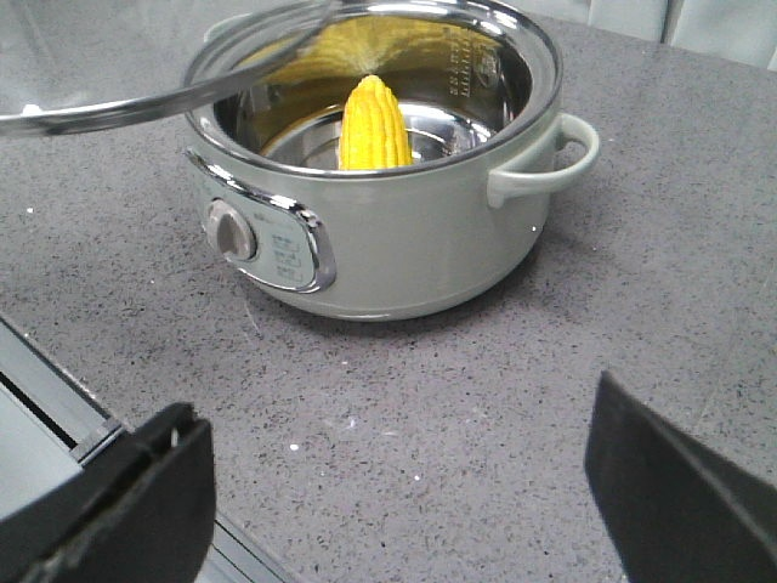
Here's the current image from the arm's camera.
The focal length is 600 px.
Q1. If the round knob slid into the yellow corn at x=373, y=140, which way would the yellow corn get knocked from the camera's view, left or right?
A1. Right

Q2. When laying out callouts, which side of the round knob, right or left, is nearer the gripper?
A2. Right

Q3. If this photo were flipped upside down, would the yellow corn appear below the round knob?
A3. Yes

